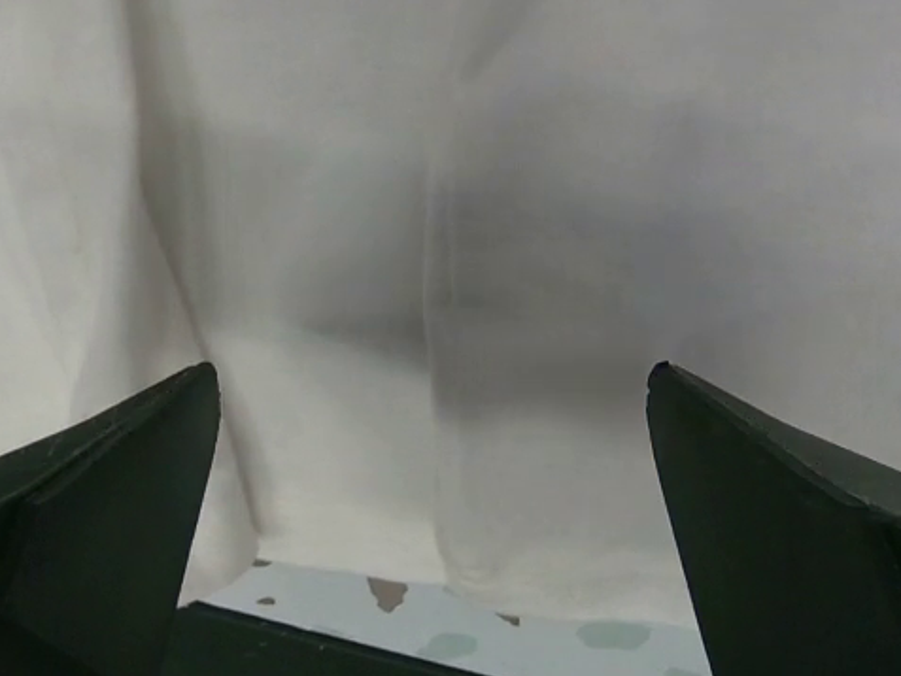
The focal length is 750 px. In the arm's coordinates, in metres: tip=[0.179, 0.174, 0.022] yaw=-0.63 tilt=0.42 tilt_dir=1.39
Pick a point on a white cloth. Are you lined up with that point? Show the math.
White cloth: at (437, 131)
Where the gripper would land: (447, 337)
Gap right in the picture ≈ -0.002 m
Gap up in the picture ≈ 0.047 m
Picture right, in the arm's axes = (cos(yaw), sin(yaw)) = (cos(-0.63), sin(-0.63)) = (0.808, -0.589)
Picture up, in the arm's axes = (-sin(yaw), cos(yaw)) = (0.589, 0.808)
Move = gap right * picture right + gap up * picture up = -0.002 * (0.808, -0.589) + 0.047 * (0.589, 0.808) = (0.026, 0.039) m
Goal = tip + move = (0.179, 0.174) + (0.026, 0.039) = (0.205, 0.213) m
Distance to move = sqrt(0.026^2 + 0.039^2) = 0.047 m
Lined up (within 0.02 m)? 0.047 >= 0.02, so no
